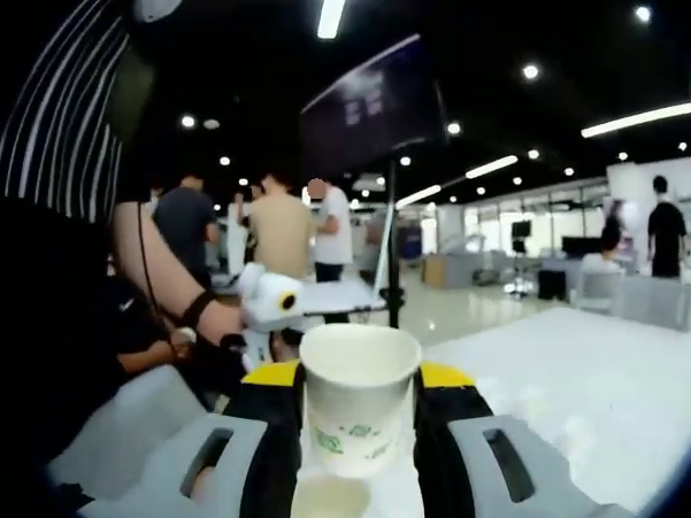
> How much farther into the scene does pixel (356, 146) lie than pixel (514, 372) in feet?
0.8 ft
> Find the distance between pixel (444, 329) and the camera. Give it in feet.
9.0 ft
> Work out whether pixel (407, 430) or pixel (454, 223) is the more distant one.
pixel (454, 223)
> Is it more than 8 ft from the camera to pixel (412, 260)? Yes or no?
yes
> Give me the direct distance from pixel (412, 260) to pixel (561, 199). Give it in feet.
12.5 ft
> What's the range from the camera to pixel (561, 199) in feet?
11.3 ft
